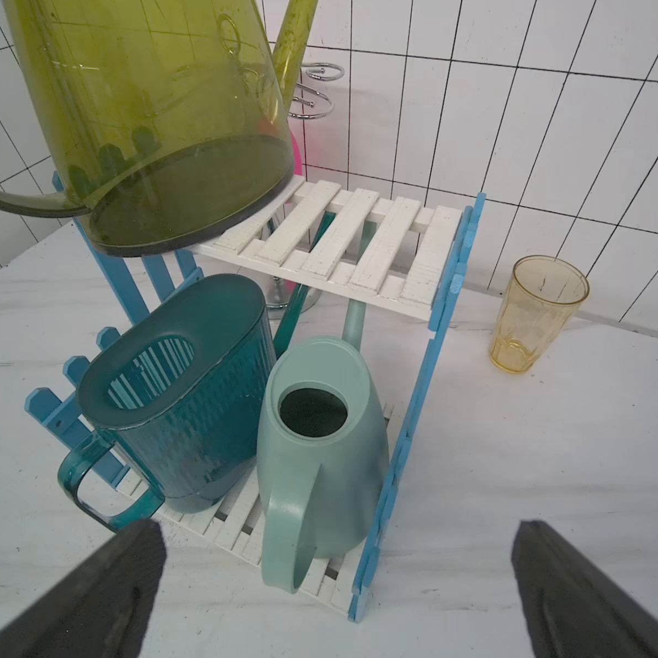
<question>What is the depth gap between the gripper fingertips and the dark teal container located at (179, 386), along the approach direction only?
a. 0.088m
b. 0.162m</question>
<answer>b.</answer>
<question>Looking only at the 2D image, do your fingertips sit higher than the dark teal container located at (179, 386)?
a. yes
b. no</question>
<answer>b.</answer>
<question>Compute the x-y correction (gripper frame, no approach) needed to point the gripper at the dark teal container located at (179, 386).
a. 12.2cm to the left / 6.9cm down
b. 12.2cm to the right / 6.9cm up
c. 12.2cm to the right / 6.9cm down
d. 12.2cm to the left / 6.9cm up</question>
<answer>a.</answer>
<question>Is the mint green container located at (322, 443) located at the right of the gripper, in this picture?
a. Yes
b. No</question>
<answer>b.</answer>
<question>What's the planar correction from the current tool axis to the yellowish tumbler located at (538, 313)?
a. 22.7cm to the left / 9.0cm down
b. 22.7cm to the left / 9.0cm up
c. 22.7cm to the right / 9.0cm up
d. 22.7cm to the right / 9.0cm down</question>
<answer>d.</answer>
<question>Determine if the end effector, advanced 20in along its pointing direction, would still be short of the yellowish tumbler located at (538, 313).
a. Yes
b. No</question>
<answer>b.</answer>
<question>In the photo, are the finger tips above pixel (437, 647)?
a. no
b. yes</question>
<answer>b.</answer>
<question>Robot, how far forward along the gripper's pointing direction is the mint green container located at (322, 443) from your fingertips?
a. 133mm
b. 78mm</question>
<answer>a.</answer>
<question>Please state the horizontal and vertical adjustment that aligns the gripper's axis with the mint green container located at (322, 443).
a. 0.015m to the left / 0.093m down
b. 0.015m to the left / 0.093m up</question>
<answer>a.</answer>
